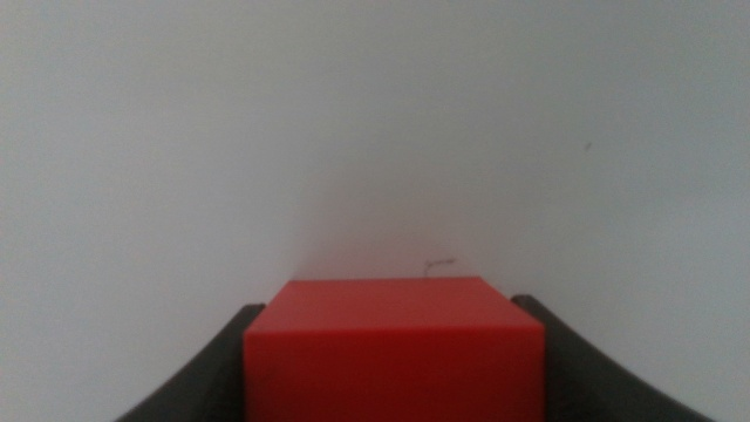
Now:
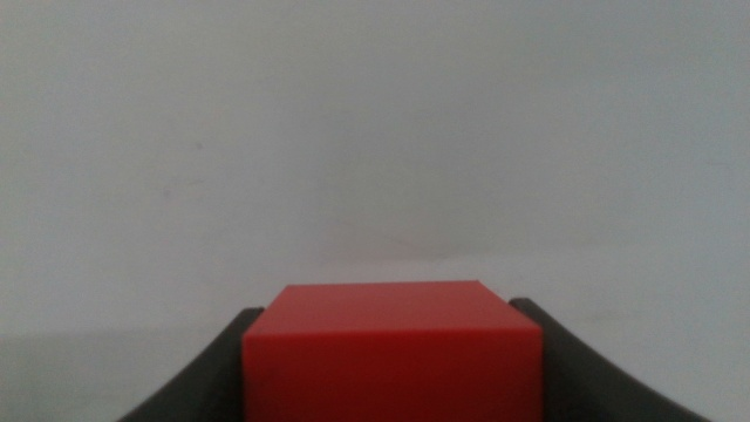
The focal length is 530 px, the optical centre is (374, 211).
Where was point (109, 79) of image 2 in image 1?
out of view
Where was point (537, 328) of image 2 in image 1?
on the gripper
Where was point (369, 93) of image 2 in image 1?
out of view
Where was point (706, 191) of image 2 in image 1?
out of view
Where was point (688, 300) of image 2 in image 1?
out of view
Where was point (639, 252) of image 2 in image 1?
out of view
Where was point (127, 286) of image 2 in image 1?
out of view
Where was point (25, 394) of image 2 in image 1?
out of view
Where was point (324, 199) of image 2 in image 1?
out of view
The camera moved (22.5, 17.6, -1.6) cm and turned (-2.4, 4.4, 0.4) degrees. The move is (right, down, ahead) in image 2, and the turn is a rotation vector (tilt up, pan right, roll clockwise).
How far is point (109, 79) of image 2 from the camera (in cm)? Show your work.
Match in image 1: out of view, so can't triangulate
Depth by eye: about 18.6 cm
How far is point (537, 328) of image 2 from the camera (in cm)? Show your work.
Match in image 1: it moves with the camera, so can't triangulate
Depth by eye: about 10.0 cm
